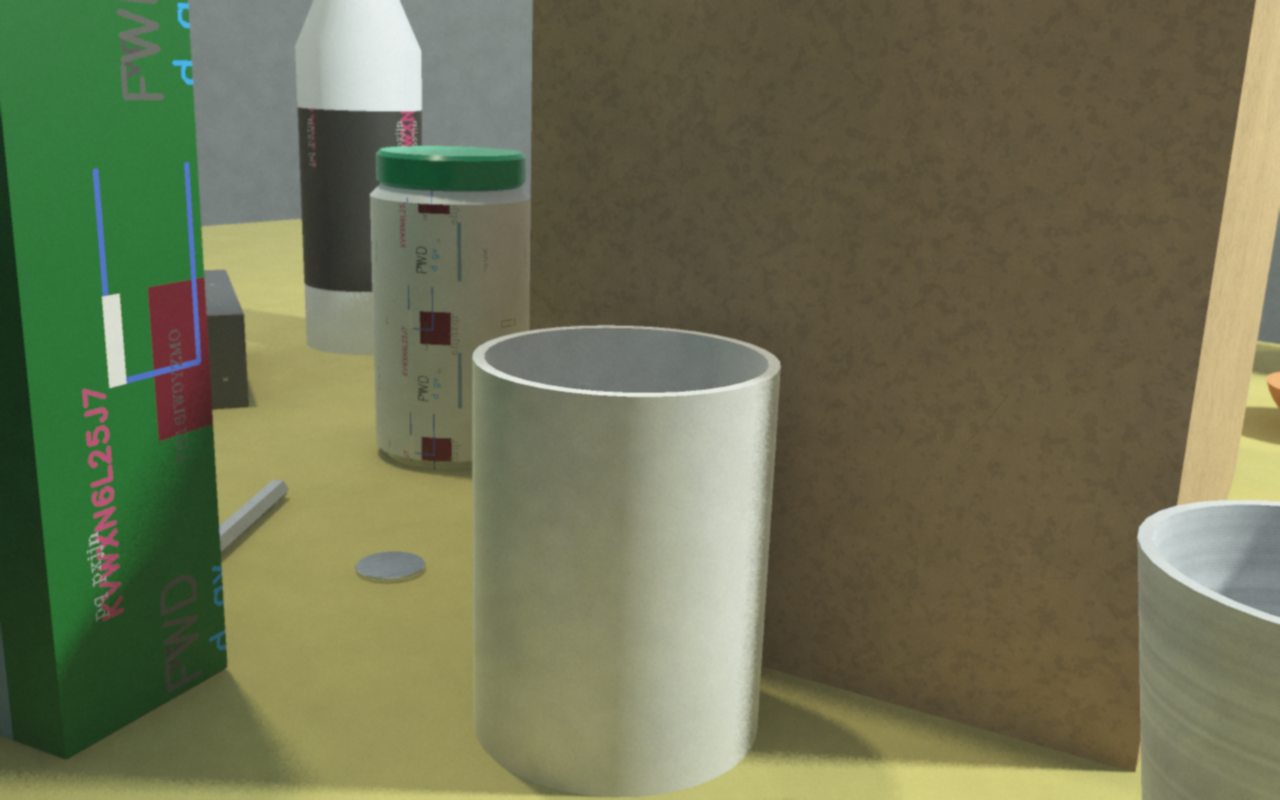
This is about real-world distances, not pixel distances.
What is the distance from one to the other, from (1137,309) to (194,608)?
270mm

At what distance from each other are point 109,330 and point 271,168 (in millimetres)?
3705

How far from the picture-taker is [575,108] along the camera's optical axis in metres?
0.375

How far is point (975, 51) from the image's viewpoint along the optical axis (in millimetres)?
313

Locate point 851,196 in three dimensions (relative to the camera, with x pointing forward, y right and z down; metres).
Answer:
(0.337, 0.058, -0.056)

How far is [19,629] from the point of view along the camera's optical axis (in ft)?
1.033

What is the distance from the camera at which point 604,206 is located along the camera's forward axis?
0.377m

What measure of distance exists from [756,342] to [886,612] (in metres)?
0.088

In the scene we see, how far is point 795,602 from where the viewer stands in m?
0.373

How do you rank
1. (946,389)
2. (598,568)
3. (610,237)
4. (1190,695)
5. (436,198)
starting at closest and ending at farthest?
(1190,695)
(598,568)
(946,389)
(610,237)
(436,198)

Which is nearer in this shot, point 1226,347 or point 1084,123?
point 1084,123

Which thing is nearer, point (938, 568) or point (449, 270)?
point (938, 568)

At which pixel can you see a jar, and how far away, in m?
(442, 290), 0.531 m

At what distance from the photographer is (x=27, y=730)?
0.323m

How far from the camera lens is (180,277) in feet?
1.087

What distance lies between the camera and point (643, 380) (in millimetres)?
363

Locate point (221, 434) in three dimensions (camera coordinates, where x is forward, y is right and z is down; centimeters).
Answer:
(60.0, -20.5, 1.7)

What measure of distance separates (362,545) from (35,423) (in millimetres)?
184
